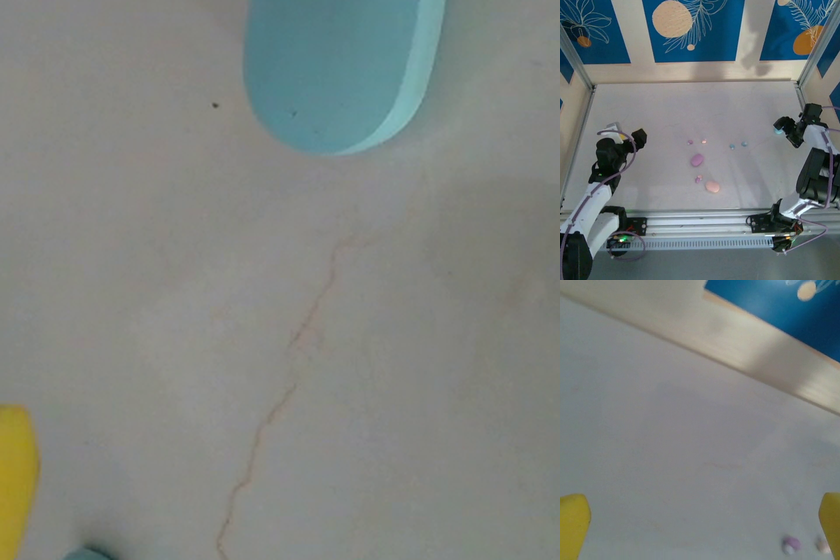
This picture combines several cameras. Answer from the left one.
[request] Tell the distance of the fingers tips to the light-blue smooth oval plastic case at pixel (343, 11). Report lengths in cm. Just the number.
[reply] 8.6
